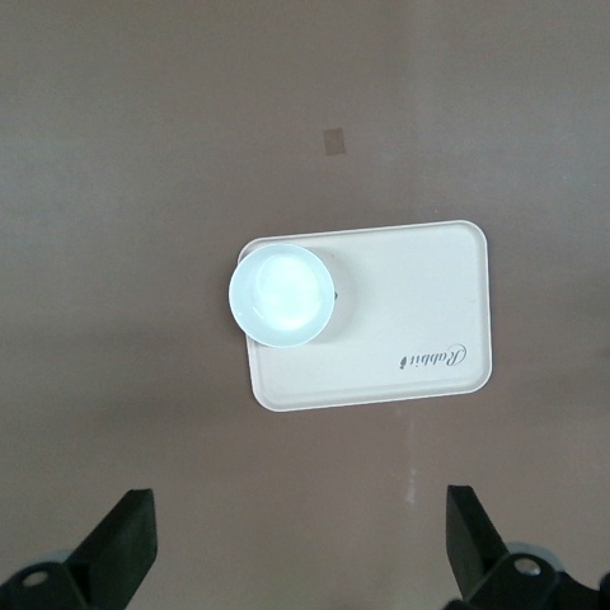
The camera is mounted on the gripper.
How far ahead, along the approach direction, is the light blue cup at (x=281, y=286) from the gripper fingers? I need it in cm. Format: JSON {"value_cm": 43.2}
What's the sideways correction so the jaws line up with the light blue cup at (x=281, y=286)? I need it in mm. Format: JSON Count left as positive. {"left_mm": 54}
